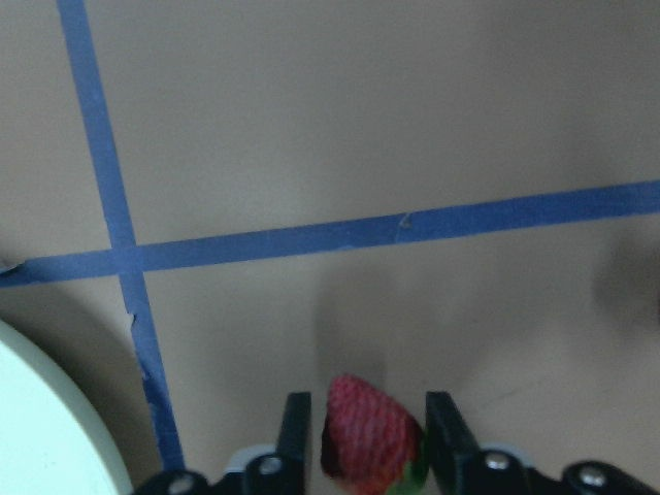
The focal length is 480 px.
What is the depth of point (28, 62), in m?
0.162
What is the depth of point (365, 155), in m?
0.153
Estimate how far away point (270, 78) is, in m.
0.152
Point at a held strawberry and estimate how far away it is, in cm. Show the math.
Pixel: (371, 446)
Edges: (323, 434), (427, 434)
Size in the image = 427 − 323 = 104 px
Physical size ≈ 3.3 cm
Distance from the camera = focal length × physical size / size in the image = 480 × 3.3 / 104 = 15.2 cm
